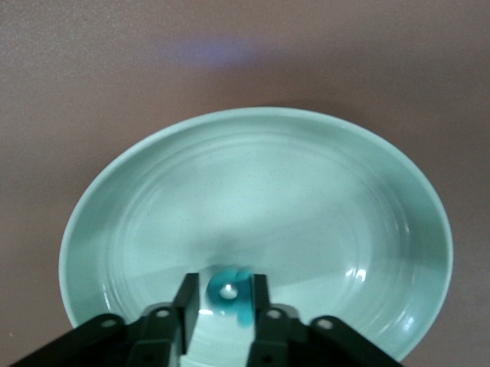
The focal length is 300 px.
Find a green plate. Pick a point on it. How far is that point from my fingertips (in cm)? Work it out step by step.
Where the fingertips would meet: at (227, 292), depth ≈ 16.4 cm
Green plate: at (344, 199), depth ≈ 15.6 cm
Ahead = object depth − fingertip depth = 15.6 − 16.4 = -0.8 cm
Right of the fingertips ≈ 6.2 cm
Down from the fingertips ≈ -5.2 cm
Total distance = √(ahead² + right² + down²) = √((-0.8)² + 6.2² + (-5.2)²) = 8.1 cm
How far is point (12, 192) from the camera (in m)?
0.153
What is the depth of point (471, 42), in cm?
13.1
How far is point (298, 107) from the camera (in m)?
0.141
